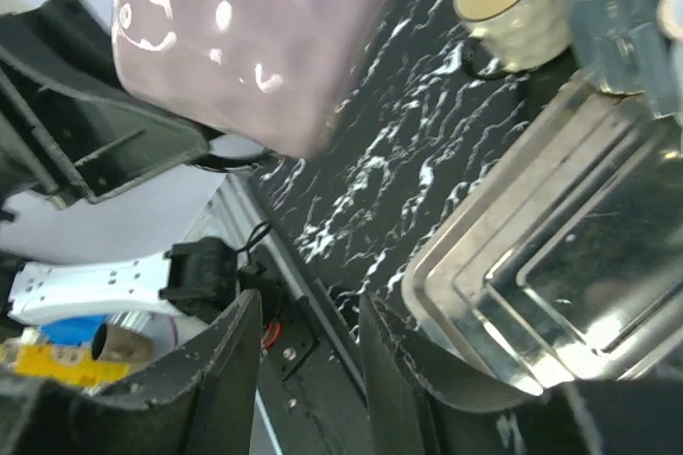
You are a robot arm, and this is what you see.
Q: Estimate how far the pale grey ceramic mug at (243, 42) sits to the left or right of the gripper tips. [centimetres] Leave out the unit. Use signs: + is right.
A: -2.3
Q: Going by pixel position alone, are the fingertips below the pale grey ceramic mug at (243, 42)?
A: yes
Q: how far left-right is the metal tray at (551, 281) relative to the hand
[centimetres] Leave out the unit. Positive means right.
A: 18.8
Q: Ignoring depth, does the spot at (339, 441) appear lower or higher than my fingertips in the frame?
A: lower
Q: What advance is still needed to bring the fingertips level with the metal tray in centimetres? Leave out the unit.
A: 12.6
